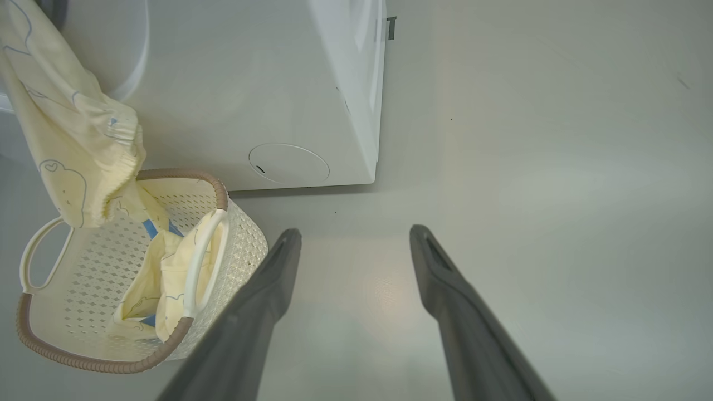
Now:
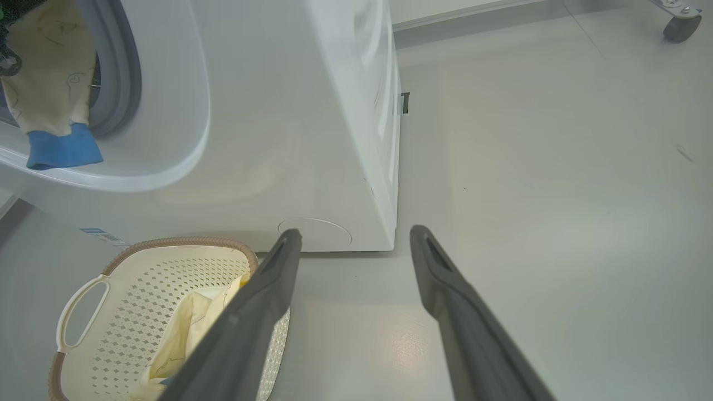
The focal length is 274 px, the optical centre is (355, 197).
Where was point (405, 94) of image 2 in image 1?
[392, 19]
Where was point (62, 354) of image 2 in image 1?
[29, 295]
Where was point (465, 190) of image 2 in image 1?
[452, 121]
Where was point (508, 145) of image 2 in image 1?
[500, 73]
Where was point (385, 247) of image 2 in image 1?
[366, 180]
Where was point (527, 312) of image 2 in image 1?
[508, 241]
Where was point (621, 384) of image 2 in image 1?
[599, 308]
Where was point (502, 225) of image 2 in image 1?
[488, 157]
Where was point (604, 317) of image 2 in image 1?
[586, 245]
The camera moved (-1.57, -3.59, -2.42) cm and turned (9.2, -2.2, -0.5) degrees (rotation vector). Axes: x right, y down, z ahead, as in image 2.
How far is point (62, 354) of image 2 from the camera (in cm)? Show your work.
In image 1: (29, 295)
Lens distortion: too large to triangulate
Depth ≈ 32.9 cm
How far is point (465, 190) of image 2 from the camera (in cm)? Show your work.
In image 1: (452, 121)
Lens distortion: small
With the camera's turn undone = (452, 121) rotated by (-9.2, 2.2, 0.5) degrees = (461, 167)
Disparity in y = 167 − 190 = -23 px
Pixels from centre = 167 − 197 = -30 px
Depth = (focal length × move down − pixels from centre × move ahead) / disparity = (274 × (-3.59) − (-30) × (-2.42)) / (-23) = (-983.66 − 72.6) / (-23) = -1056.26 / (-23) = 45.9 cm
